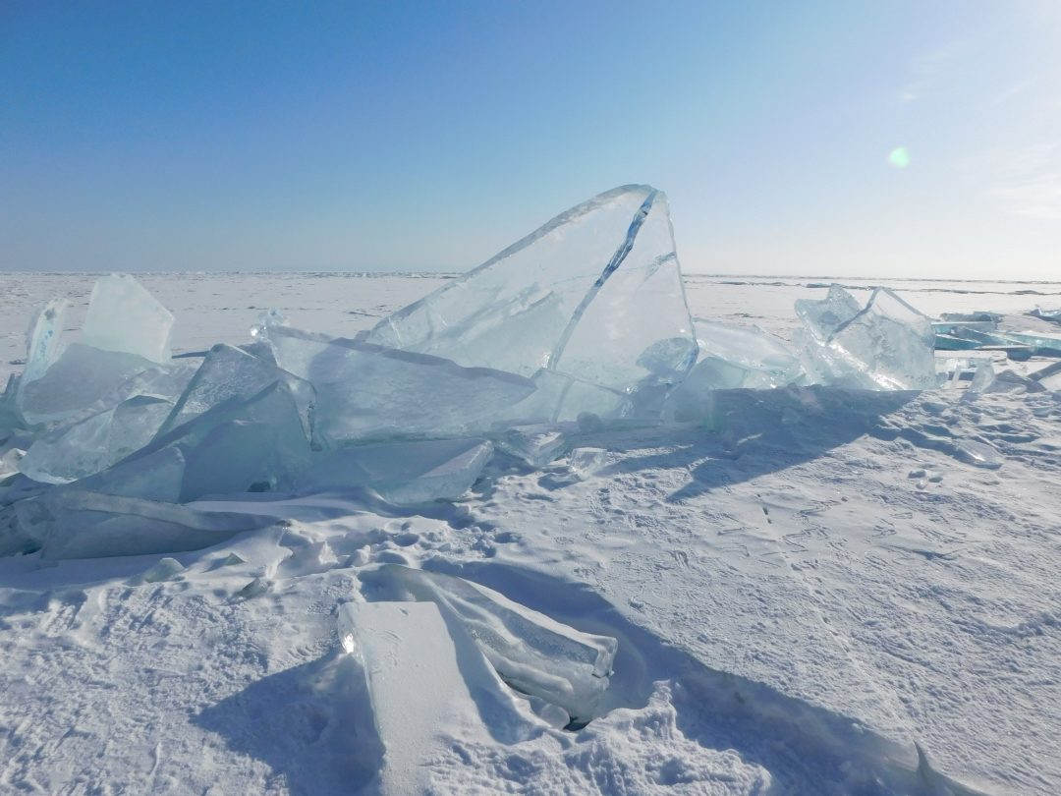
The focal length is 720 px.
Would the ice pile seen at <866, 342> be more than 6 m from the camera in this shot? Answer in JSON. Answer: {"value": false}
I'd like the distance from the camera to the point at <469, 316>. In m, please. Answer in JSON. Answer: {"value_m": 3.62}
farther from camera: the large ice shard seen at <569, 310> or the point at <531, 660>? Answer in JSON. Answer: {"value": "large ice shard seen at <569, 310>"}
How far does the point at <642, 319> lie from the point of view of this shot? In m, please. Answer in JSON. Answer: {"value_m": 3.56}
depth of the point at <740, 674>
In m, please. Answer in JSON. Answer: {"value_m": 1.78}
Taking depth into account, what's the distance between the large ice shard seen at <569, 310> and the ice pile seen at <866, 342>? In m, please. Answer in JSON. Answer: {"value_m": 1.82}
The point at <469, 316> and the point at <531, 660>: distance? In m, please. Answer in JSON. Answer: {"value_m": 2.10}
